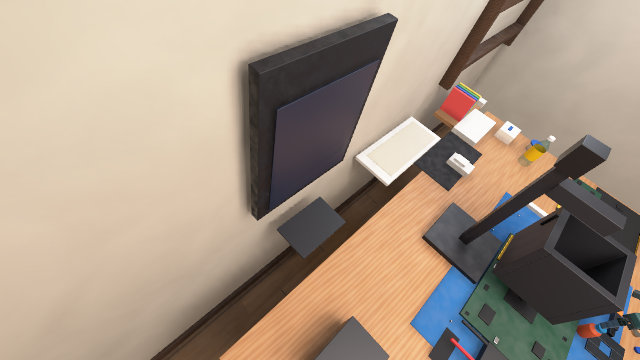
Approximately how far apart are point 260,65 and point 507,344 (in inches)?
51.72

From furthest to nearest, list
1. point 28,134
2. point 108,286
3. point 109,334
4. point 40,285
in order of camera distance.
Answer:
point 109,334 → point 108,286 → point 40,285 → point 28,134

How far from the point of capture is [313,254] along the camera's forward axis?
1985 millimetres

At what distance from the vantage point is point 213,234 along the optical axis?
100.9cm

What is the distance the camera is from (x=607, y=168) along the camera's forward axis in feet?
7.605

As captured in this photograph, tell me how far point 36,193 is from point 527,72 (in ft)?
9.812

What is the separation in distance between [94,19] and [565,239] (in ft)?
4.916

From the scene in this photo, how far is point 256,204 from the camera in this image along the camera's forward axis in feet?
3.065

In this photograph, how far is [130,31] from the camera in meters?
0.405

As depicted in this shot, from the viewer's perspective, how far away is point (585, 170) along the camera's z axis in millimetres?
844

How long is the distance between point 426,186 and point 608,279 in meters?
0.746

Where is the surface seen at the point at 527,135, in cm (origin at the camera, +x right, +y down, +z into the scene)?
(184.4, -39.5, 260.9)

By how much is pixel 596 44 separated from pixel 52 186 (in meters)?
2.941

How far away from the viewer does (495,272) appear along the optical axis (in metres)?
1.148

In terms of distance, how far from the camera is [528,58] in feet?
7.613

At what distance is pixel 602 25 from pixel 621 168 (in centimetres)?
108.1

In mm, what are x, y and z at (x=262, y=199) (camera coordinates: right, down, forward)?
(-181, 62, 926)

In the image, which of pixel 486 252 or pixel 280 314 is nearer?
pixel 280 314

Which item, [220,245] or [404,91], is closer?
[220,245]

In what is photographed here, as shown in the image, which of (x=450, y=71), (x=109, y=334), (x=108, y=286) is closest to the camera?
(x=108, y=286)

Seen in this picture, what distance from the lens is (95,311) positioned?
81.3 centimetres

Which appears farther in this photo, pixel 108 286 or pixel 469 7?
pixel 469 7

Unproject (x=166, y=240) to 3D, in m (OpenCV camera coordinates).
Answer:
(-0.431, 0.170, 0.825)
